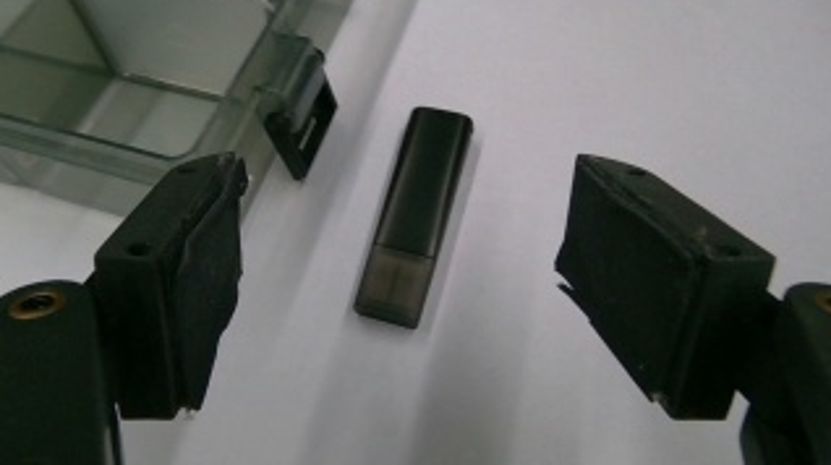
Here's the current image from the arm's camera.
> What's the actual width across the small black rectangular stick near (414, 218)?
1.7 cm
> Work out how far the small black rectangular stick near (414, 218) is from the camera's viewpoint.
14.4 cm
